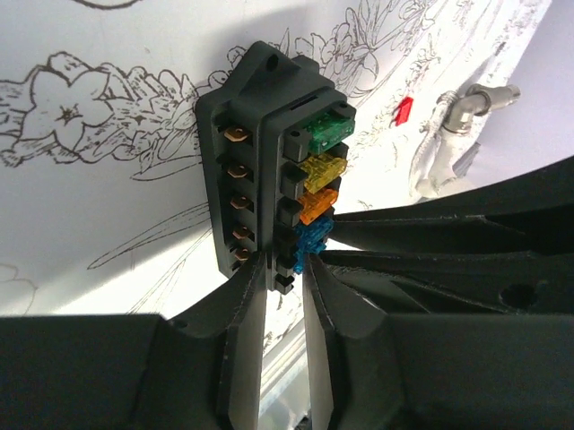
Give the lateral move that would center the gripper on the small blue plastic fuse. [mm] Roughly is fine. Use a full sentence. Measured sideways from the fingers, the position of the small blue plastic fuse is 16mm right.
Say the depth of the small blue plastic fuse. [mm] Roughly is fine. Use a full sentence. From where the picture was taken, the small blue plastic fuse is about 143mm away.
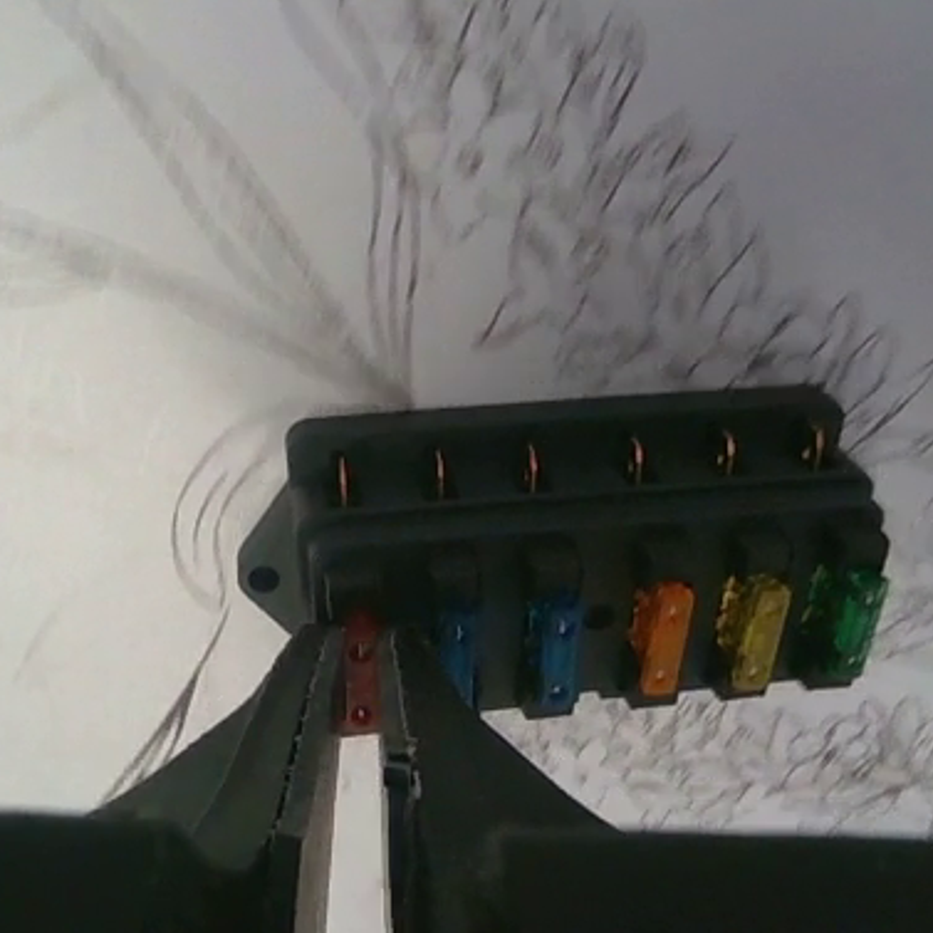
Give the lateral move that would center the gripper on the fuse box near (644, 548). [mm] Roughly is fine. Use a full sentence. Measured sideways from the fingers, the position of the fuse box is 48mm right.
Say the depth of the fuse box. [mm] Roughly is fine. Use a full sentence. From where the picture was taken, the fuse box is about 148mm away.
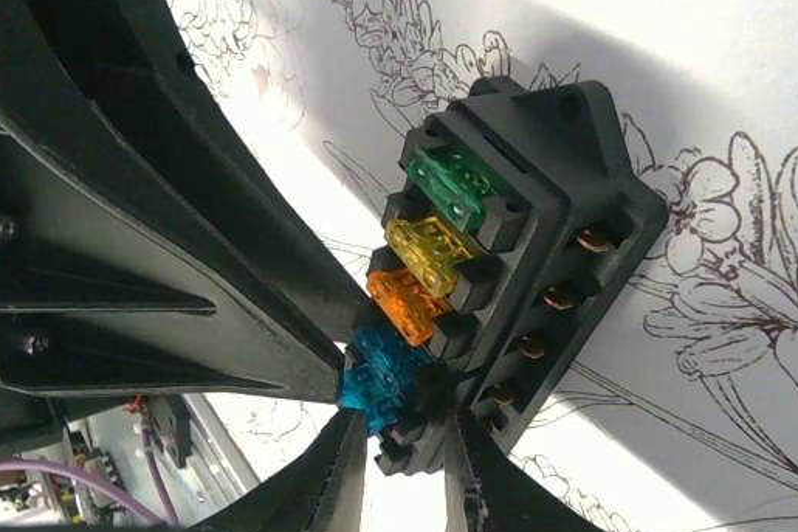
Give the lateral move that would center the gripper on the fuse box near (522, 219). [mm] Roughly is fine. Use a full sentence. Measured sideways from the fingers, the position of the fuse box is 25mm right.
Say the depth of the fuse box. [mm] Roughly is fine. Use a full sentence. From where the picture was taken, the fuse box is about 108mm away.
